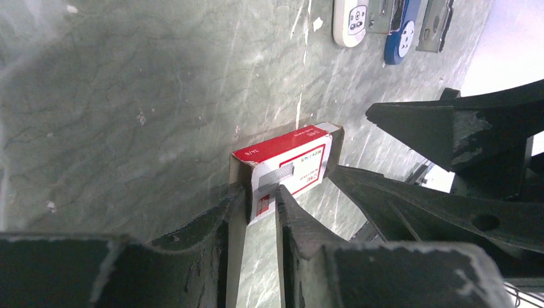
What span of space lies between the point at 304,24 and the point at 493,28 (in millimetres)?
661

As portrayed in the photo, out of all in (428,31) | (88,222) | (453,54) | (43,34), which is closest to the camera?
(43,34)

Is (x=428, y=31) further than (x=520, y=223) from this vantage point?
Yes

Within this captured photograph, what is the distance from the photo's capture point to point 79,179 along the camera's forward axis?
88 mm

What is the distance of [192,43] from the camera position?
0.100 meters

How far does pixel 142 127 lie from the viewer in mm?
98

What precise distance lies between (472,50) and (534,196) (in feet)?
1.719

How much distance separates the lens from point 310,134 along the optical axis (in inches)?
6.57

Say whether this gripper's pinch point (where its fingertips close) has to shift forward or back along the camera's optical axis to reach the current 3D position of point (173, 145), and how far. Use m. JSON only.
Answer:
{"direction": "back", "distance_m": 0.039}

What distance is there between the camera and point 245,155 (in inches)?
5.36

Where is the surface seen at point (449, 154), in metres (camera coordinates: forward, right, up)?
(0.185, 0.120, 0.001)

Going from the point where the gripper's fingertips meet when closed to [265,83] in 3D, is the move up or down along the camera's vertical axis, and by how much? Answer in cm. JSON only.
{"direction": "up", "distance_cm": 5.3}

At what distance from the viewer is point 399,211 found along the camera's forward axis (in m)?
0.148

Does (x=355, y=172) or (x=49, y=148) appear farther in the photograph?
(x=355, y=172)

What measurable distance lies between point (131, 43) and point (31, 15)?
0.024 m

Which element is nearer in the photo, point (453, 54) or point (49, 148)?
point (49, 148)

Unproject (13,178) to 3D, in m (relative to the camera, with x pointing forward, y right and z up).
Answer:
(0.076, -0.071, -0.006)

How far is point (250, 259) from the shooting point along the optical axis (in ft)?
0.617

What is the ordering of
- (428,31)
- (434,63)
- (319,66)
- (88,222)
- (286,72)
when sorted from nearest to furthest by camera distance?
1. (88,222)
2. (286,72)
3. (319,66)
4. (428,31)
5. (434,63)

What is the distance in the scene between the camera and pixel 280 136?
15.8cm

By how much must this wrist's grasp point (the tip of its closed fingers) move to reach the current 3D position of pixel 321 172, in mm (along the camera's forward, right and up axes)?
(34, 39, 6)

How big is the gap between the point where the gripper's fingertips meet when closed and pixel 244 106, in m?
0.045

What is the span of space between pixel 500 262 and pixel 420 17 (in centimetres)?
19.4

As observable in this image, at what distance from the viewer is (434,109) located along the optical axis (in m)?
0.171

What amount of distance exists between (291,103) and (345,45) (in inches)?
1.88

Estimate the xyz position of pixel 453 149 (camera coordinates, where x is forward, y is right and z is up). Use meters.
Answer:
(0.181, 0.120, 0.004)

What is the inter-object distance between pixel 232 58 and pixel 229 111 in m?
0.023
